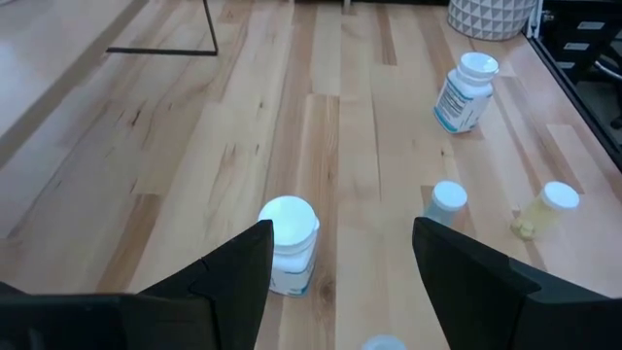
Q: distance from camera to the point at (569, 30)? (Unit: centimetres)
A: Approximately 63.1 cm
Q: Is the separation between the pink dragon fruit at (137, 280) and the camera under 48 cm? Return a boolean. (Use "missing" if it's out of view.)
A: missing
